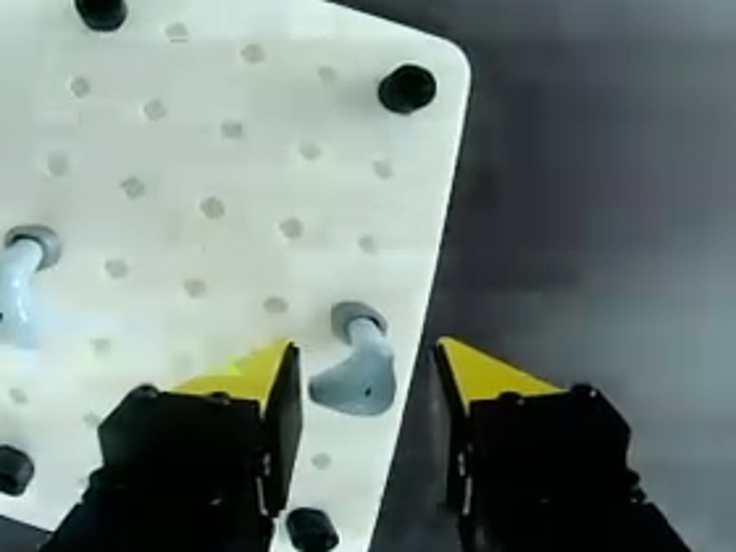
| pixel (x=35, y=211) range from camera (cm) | 12 |
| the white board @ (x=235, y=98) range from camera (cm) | 13 |
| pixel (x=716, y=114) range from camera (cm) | 19 |
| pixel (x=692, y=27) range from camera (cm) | 18 |
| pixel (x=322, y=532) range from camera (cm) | 14 |
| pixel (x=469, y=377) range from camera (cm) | 10 |
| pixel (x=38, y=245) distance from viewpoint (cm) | 11 |
